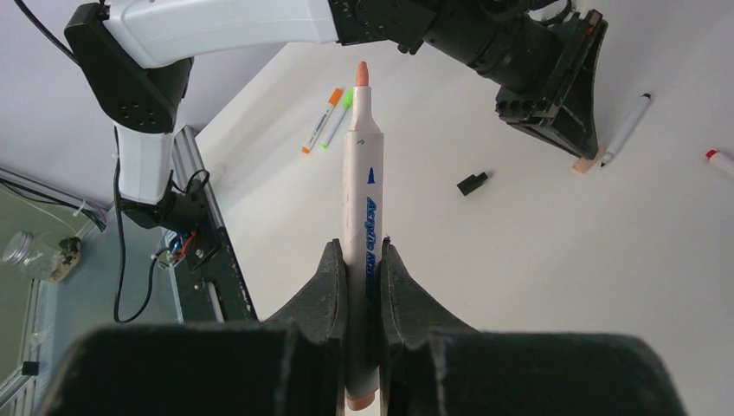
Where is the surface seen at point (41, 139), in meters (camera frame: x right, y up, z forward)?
(-0.666, 0.140, 0.748)

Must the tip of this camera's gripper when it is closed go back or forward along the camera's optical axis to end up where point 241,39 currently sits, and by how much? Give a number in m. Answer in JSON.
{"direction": "forward", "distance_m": 0.150}

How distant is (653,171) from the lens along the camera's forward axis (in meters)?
0.340

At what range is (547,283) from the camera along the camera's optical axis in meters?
0.345

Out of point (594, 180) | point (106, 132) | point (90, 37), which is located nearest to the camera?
point (90, 37)

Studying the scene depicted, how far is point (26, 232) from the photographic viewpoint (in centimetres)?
79.7

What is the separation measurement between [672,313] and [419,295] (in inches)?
12.09

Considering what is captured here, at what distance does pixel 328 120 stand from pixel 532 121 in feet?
1.165

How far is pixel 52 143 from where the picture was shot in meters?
0.761

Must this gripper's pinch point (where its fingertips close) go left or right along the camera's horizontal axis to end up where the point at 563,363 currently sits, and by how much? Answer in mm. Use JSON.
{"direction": "right", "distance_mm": 19}

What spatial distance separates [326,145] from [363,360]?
1.629ft

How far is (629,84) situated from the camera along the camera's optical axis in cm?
38.4

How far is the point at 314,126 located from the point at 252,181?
145 mm

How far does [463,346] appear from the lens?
1.38 inches

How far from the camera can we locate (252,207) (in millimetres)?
613

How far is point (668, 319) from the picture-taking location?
291 mm

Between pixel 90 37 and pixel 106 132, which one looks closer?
pixel 90 37

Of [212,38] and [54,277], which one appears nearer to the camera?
[212,38]

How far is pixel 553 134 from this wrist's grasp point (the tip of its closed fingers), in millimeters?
254

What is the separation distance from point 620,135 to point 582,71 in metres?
0.088

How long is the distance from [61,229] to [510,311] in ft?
3.334

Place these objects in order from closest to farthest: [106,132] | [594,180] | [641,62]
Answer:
[594,180]
[641,62]
[106,132]

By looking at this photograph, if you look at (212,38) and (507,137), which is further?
(507,137)

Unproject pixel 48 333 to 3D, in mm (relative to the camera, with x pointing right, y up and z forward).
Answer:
(-680, -264, 779)

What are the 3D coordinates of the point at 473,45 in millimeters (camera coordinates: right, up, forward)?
(82, 129, 296)

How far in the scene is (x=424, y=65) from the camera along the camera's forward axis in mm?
549

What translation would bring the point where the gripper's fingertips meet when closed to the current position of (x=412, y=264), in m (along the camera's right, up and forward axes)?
(0.049, -0.047, 0.274)
